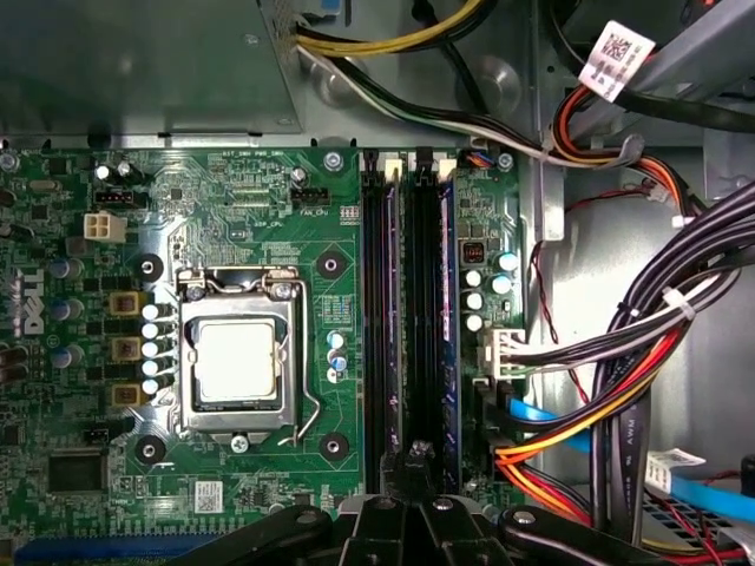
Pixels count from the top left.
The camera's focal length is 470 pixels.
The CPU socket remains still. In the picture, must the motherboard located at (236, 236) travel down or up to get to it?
down
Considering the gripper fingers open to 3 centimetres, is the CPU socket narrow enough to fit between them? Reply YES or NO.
NO
